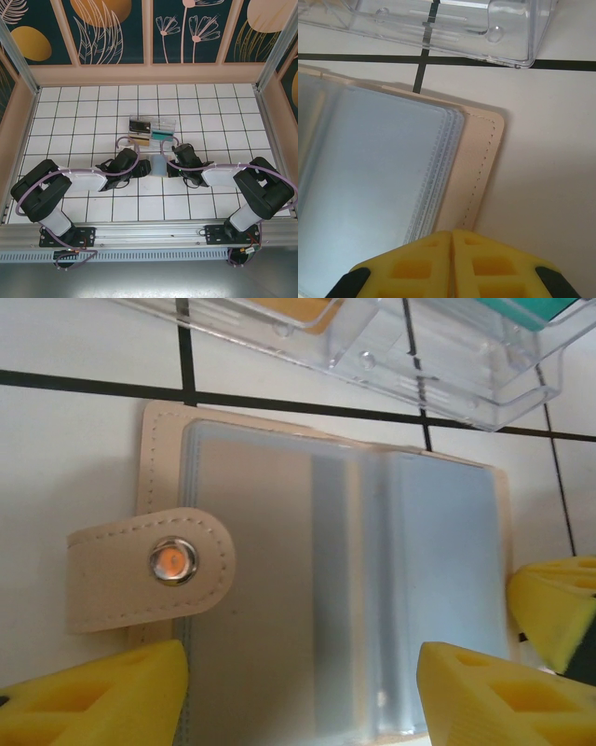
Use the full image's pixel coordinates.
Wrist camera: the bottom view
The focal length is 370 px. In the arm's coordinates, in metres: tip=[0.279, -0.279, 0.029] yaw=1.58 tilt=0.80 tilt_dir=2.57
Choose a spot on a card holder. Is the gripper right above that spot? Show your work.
Card holder: pixel (278, 605)
Spot straight below the gripper: (274, 650)
Gap right in the image ≈ 0.001 m
Gap up in the image ≈ 0.013 m
Image right, in the arm's axes = (cos(yaw), sin(yaw)) = (cos(1.58), sin(1.58)) = (-0.009, 1.000)
Image up, in the arm's axes = (-sin(yaw), cos(yaw)) = (-1.000, -0.009)
Move = gap right * image right + gap up * image up = 0.001 * (-0.009, 1.000) + 0.013 * (-1.000, -0.009) = (-0.013, 0.001) m
Target = tip + move = (0.279, -0.279) + (-0.013, 0.001) = (0.266, -0.278) m
Distance to move = sqrt((-0.013)^2 + 0.001^2) = 0.013 m
Lined up (within 0.02 m)? 0.013 < 0.02, so yes
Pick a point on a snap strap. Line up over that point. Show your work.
Snap strap: pixel (149, 569)
Spot straight below the gripper: (274, 650)
Gap right in the image ≈ -0.039 m
Gap up in the image ≈ 0.021 m
Image right, in the arm's axes = (cos(yaw), sin(yaw)) = (cos(1.58), sin(1.58)) = (-0.009, 1.000)
Image up, in the arm's axes = (-sin(yaw), cos(yaw)) = (-1.000, -0.009)
Move = gap right * image right + gap up * image up = -0.039 * (-0.009, 1.000) + 0.021 * (-1.000, -0.009) = (-0.021, -0.039) m
Target = tip + move = (0.279, -0.279) + (-0.021, -0.039) = (0.258, -0.318) m
Distance to move = sqrt((-0.021)^2 + (-0.039)^2) = 0.044 m
Lined up to begin with (within 0.02 m)? 0.044 >= 0.02, so no
